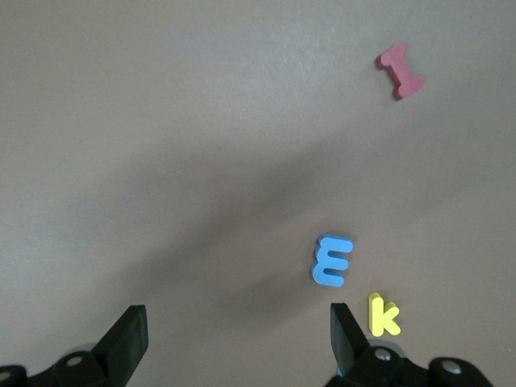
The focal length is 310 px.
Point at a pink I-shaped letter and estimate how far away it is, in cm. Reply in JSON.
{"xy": [393, 60], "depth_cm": 19.5}
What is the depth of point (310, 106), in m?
0.208
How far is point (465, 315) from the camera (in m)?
0.244
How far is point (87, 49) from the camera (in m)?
0.197
